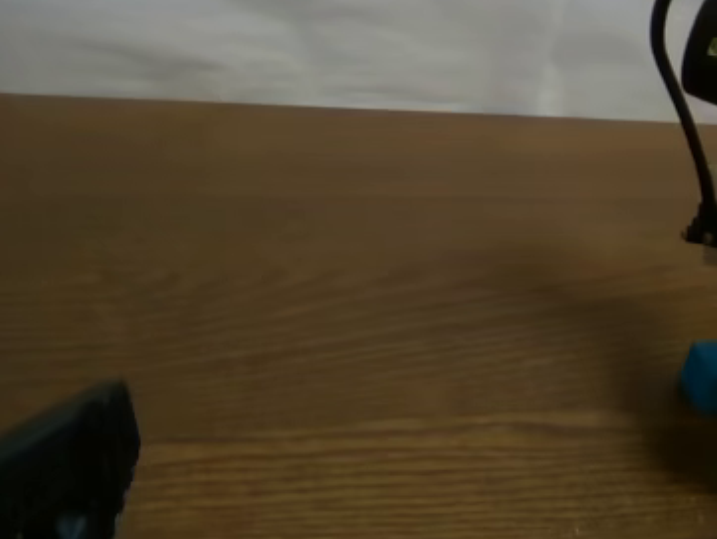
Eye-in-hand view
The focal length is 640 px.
The side of the gripper that the small blue cube near x=704, y=375 is on is the right.
The approach-axis offset between the TCP and the small blue cube near x=704, y=375 is 199 millimetres.
